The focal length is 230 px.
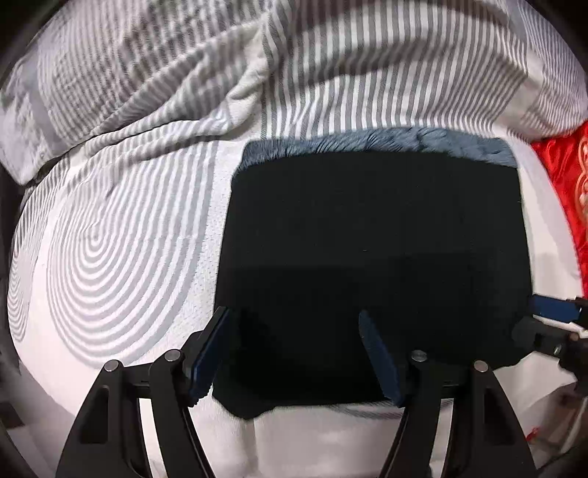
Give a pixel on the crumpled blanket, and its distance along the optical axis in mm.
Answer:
(184,74), 192 mm

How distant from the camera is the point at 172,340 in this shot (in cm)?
18.2

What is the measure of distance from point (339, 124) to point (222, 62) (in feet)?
0.553

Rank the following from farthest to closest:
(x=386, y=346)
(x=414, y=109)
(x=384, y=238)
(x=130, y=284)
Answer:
(x=414, y=109) > (x=130, y=284) > (x=384, y=238) > (x=386, y=346)

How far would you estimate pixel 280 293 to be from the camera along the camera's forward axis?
128 mm

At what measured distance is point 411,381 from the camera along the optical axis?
6.3cm

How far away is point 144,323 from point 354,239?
0.686ft

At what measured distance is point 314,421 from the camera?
0.161 meters

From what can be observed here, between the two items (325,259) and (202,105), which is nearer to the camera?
(325,259)

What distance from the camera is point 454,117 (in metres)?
0.233

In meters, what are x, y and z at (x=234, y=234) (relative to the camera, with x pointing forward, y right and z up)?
(0.146, -0.040, 0.010)

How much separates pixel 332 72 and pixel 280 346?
0.290 meters

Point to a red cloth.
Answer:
(562, 177)

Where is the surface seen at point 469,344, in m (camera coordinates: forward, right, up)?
(0.100, 0.107, -0.058)

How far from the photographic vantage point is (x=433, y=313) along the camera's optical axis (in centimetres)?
10.9

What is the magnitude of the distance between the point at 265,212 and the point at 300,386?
4.31 inches

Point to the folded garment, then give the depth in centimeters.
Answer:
[371, 257], 12.2 centimeters

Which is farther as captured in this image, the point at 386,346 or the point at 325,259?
the point at 325,259

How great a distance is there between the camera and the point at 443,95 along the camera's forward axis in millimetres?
200

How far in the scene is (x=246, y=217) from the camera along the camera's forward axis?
145 mm
